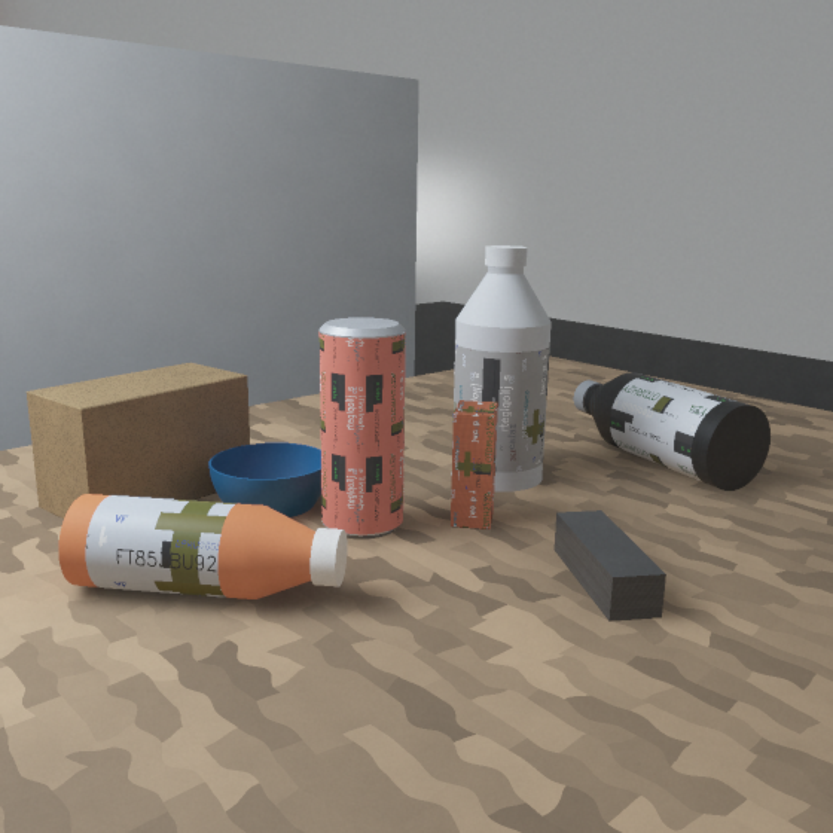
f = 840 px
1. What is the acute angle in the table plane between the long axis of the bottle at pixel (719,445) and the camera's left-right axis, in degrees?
62
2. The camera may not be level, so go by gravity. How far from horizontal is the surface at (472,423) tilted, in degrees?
89
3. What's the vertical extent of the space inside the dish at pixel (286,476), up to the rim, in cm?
2.9
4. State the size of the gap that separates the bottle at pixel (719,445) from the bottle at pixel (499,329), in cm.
7.5
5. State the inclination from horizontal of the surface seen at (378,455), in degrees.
90
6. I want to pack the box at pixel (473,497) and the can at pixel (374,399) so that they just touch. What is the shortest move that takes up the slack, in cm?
3.1
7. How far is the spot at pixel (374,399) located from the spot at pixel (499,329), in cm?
12.8
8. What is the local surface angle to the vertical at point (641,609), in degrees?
0
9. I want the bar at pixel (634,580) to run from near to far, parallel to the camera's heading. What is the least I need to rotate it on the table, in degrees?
10
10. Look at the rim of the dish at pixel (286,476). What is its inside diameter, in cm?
7.9
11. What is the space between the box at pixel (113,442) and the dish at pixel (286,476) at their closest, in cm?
0.4
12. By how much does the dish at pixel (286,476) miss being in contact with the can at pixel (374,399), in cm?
0.8
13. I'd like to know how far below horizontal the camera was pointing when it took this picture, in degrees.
15
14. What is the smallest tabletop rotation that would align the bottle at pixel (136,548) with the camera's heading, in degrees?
83
